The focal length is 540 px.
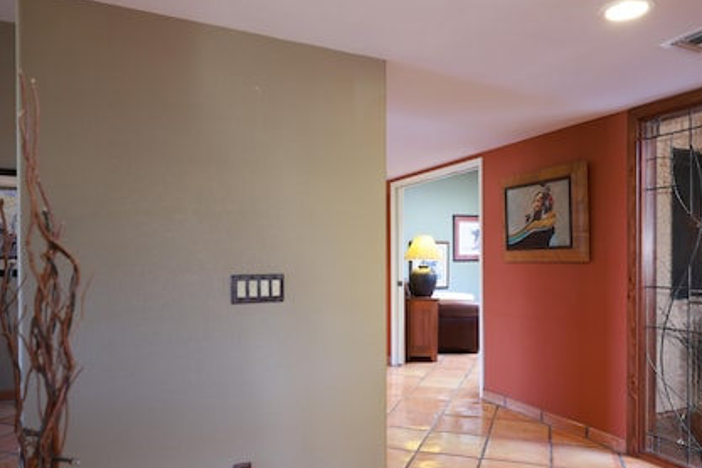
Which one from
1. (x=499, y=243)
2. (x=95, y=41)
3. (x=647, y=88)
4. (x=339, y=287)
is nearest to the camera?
(x=95, y=41)

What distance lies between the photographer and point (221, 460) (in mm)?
2160

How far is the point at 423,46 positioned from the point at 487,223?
2514 millimetres

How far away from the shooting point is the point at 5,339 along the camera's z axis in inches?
48.5

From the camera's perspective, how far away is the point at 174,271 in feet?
6.98

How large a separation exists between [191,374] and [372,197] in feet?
3.62

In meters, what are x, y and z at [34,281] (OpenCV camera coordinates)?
(-1.08, 0.17, 1.89)

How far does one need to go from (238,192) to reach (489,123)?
7.03 feet

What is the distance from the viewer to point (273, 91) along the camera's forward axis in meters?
2.34

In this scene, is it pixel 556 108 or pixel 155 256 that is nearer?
pixel 155 256

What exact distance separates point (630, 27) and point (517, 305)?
2497 millimetres

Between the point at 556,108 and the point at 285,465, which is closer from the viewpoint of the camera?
the point at 285,465

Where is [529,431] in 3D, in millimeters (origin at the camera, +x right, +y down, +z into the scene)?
(1284, 1422, 3722)

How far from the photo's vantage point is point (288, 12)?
6.99ft

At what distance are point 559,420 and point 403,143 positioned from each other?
2.41 metres

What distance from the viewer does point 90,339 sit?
198cm

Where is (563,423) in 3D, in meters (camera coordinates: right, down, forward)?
(1.54, 1.37, 3.74)

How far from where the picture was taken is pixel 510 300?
4333mm

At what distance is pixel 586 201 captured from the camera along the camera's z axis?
3609 millimetres

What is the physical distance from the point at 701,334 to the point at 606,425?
88 centimetres

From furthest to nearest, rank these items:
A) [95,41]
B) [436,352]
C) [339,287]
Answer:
[436,352], [339,287], [95,41]

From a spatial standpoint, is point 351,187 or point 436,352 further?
point 436,352

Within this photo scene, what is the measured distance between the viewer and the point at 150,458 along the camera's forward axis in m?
2.04
